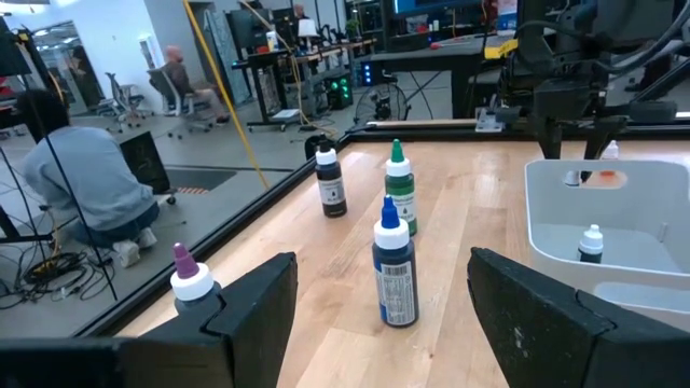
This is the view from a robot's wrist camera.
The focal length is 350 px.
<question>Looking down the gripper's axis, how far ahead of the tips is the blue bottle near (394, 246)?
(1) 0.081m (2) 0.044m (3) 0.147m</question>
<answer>3</answer>
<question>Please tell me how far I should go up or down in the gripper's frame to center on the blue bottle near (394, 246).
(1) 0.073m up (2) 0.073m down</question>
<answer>2</answer>
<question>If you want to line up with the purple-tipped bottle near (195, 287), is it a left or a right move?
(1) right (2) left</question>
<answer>2</answer>
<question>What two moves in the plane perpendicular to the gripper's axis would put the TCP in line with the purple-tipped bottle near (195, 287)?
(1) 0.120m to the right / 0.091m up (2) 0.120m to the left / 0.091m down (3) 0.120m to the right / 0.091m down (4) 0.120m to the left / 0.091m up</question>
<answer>2</answer>
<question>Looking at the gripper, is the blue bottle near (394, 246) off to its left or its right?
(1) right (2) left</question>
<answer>1</answer>
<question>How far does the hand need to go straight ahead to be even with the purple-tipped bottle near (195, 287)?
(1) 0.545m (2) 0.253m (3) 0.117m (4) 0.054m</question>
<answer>3</answer>
